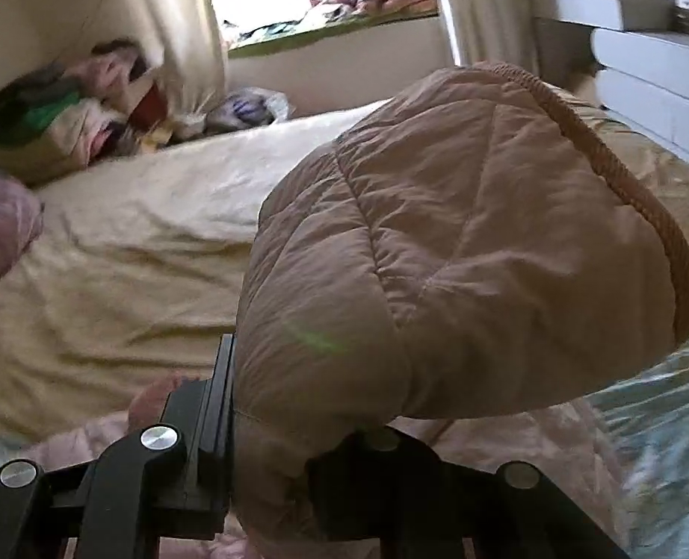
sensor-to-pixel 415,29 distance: 229cm
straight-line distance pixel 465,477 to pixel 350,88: 263cm
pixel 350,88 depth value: 246cm
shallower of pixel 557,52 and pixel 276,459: pixel 276,459
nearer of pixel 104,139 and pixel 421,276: pixel 421,276
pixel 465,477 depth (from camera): 7cm
